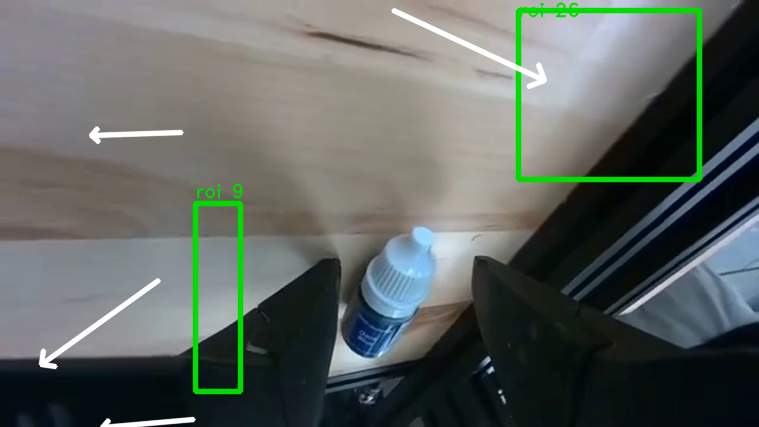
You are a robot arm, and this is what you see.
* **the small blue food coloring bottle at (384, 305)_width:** 1.8cm
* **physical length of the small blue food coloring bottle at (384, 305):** 4.4cm
